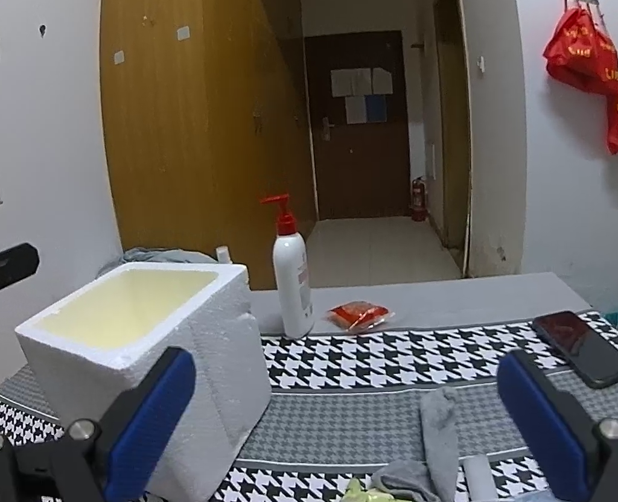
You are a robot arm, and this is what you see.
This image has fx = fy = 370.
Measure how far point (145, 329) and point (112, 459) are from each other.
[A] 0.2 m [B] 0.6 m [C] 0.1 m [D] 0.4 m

[D] 0.4 m

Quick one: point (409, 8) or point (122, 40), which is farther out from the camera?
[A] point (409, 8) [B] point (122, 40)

[A] point (409, 8)

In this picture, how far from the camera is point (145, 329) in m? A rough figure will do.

0.4 m

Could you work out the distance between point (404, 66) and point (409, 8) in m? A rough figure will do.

0.7 m

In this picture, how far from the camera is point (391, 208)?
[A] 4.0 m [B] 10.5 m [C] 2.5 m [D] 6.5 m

[A] 4.0 m

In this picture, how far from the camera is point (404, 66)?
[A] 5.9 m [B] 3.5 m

[B] 3.5 m

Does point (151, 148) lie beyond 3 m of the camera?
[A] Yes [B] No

[B] No

